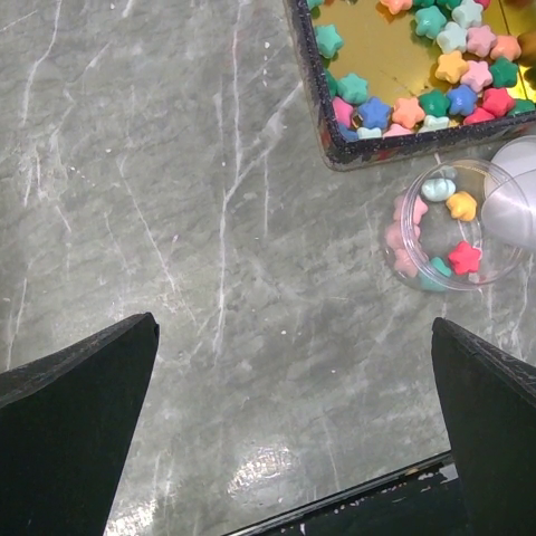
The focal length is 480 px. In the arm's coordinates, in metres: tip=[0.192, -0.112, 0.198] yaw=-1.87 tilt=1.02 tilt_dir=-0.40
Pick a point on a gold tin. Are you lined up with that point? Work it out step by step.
Gold tin: at (420, 140)
Going straight down, the gripper lands at: (259, 328)
Gap right in the picture ≈ 0.099 m
Gap up in the picture ≈ 0.123 m
Picture right, in the arm's axes = (cos(yaw), sin(yaw)) = (cos(-1.87), sin(-1.87)) = (-0.295, -0.956)
Picture up, in the arm's axes = (-sin(yaw), cos(yaw)) = (0.956, -0.295)
Move = gap right × picture right + gap up × picture up = 0.099 × (-0.295, -0.956) + 0.123 × (0.956, -0.295) = (0.088, -0.131) m
Target = tip + move = (0.192, -0.112) + (0.088, -0.131) = (0.280, -0.243) m
Distance to move = √(0.088² + (-0.131)²) = 0.158 m
Lined up (within 0.02 m)? 0.158 ≥ 0.02, so no
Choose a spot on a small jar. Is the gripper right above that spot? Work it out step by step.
Small jar: at (437, 237)
Going straight down, the gripper lands at: (259, 328)
Gap right in the picture ≈ 0.130 m
Gap up in the picture ≈ 0.068 m
Picture right, in the arm's axes = (cos(yaw), sin(yaw)) = (cos(-1.87), sin(-1.87)) = (-0.295, -0.956)
Picture up, in the arm's axes = (-sin(yaw), cos(yaw)) = (0.956, -0.295)
Move = gap right × picture right + gap up × picture up = 0.130 × (-0.295, -0.956) + 0.068 × (0.956, -0.295) = (0.027, -0.144) m
Target = tip + move = (0.192, -0.112) + (0.027, -0.144) = (0.219, -0.256) m
Distance to move = √(0.027² + (-0.144)²) = 0.147 m
Lined up (within 0.02 m)? 0.147 ≥ 0.02, so no
